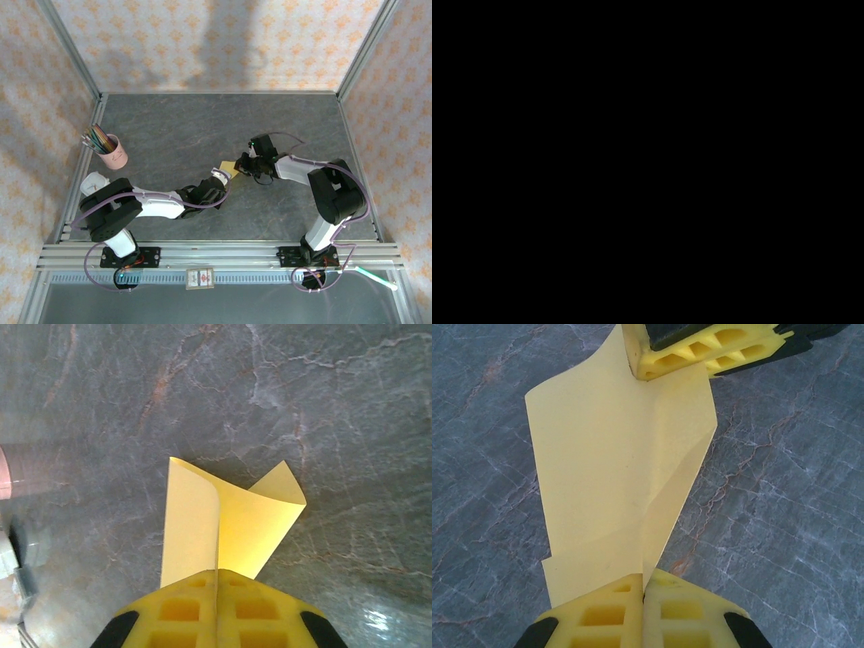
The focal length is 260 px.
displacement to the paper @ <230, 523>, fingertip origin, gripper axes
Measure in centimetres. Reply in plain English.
Should be 0.5cm to the right, 0.1cm up and 3.5cm forward.

